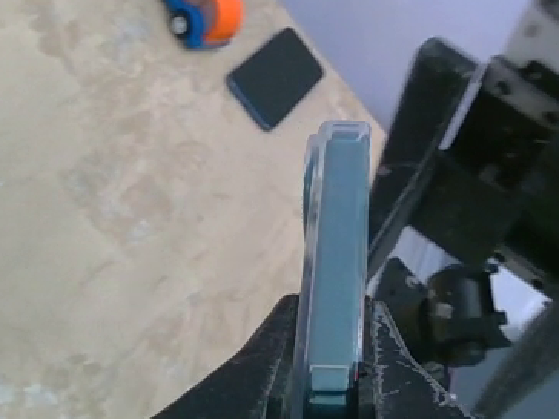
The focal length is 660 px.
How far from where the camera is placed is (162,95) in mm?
602

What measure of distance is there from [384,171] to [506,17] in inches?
21.64

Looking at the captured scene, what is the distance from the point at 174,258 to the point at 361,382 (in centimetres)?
46.6

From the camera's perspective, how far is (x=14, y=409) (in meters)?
0.43

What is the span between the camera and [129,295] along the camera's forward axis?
51.1 centimetres

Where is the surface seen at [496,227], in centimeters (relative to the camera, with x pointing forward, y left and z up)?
(25.3, -8.6, -0.7)

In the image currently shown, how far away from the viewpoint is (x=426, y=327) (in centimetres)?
63.3

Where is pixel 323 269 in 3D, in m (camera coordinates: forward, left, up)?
(0.116, -0.008, -0.010)

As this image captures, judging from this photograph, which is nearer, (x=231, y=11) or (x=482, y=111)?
(x=482, y=111)

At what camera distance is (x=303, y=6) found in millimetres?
791

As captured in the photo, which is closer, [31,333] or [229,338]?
[31,333]

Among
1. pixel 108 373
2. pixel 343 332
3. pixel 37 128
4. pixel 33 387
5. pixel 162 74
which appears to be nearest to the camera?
pixel 343 332

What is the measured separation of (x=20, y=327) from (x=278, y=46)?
0.41 metres

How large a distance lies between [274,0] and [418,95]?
0.58 meters

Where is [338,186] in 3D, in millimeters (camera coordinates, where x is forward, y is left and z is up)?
(125, -12, 4)

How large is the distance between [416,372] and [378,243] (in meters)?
0.15

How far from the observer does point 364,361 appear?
101 millimetres

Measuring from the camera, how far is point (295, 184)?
68.4 cm

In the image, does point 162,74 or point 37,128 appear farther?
point 162,74

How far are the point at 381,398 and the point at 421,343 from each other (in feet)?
1.88

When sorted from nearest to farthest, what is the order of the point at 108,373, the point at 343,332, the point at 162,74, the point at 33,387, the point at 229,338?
1. the point at 343,332
2. the point at 33,387
3. the point at 108,373
4. the point at 229,338
5. the point at 162,74

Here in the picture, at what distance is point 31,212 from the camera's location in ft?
1.58

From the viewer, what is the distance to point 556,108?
0.22 metres
